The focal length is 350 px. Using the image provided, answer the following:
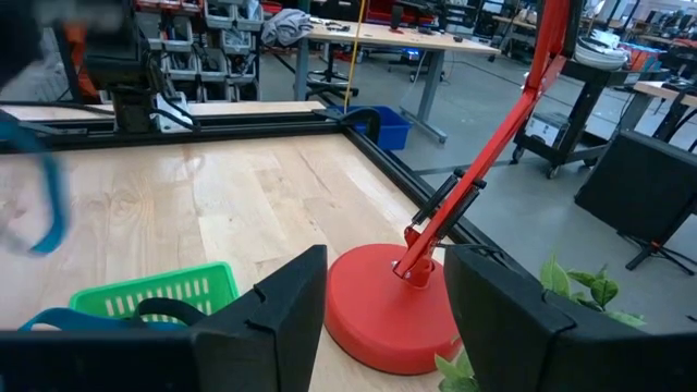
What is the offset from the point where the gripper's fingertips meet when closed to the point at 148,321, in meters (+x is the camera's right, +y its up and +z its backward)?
(-0.168, -0.079, -0.164)

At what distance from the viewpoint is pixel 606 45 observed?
93.90 inches

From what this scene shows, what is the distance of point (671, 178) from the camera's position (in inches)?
74.54

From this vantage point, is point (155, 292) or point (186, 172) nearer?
point (155, 292)

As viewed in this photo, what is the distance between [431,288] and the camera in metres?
0.355

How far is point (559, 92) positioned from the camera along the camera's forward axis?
12.002ft

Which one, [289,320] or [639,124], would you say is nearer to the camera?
[289,320]

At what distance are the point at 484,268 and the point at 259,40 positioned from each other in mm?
2213

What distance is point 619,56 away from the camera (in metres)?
2.251

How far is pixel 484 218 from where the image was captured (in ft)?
6.778

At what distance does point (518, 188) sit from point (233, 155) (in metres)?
2.305

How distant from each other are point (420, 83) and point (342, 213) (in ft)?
12.921

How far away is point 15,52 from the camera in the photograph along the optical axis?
8.78 inches

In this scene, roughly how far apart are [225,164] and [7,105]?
408mm

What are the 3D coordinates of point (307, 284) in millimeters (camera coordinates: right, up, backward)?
(-9, -20, -79)

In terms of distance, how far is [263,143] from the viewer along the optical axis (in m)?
0.627

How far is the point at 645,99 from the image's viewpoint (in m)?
2.178

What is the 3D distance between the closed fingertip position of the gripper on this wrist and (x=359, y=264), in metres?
0.266

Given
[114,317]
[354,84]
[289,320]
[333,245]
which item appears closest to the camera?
[289,320]

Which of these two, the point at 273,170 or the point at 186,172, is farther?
the point at 273,170

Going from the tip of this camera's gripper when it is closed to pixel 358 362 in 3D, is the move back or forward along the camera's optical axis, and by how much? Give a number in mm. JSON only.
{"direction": "forward", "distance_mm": 199}

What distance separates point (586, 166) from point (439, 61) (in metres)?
1.538

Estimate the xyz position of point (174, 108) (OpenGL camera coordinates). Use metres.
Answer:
(-0.298, 0.151, -0.596)

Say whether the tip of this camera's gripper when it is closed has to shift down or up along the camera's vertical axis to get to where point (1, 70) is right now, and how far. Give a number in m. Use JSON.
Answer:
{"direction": "up", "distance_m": 0.096}

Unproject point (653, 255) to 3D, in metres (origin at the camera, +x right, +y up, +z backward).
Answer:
(1.735, -0.332, -1.986)

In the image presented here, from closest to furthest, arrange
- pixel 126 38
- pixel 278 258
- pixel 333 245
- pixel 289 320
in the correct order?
1. pixel 289 320
2. pixel 278 258
3. pixel 333 245
4. pixel 126 38

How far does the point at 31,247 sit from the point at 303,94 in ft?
8.083
